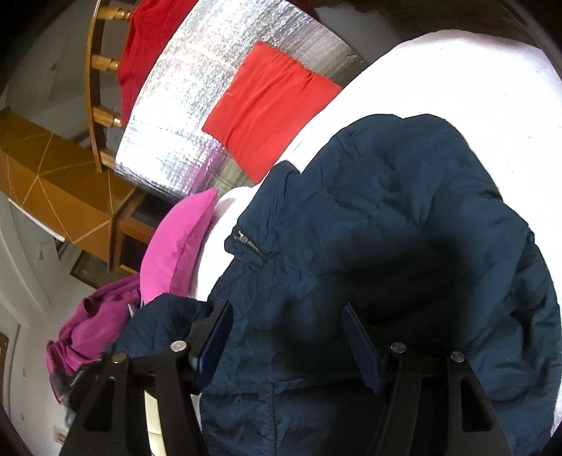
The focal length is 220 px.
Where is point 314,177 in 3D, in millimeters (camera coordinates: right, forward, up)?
(36, 242, 76)

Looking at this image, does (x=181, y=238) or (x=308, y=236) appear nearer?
(x=308, y=236)

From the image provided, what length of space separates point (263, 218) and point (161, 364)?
0.258 metres

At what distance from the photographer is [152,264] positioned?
19.65 inches

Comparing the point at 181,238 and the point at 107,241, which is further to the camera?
the point at 107,241

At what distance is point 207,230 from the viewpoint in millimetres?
564

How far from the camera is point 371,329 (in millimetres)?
87

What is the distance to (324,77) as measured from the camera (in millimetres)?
482

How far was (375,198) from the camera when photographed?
15.3cm

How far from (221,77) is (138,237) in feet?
2.346

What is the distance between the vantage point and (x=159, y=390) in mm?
48

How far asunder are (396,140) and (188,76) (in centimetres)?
78.5

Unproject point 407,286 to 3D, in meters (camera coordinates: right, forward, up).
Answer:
(0.073, 0.110, -0.026)

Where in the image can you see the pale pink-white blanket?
[457, 81]

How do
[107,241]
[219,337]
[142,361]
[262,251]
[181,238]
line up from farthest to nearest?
[107,241] → [181,238] → [262,251] → [219,337] → [142,361]

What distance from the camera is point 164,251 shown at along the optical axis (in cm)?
49.3

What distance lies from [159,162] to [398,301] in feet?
3.127

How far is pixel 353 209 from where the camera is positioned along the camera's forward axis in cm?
17.4

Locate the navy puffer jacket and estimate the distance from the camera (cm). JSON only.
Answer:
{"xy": [404, 253], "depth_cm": 12.1}
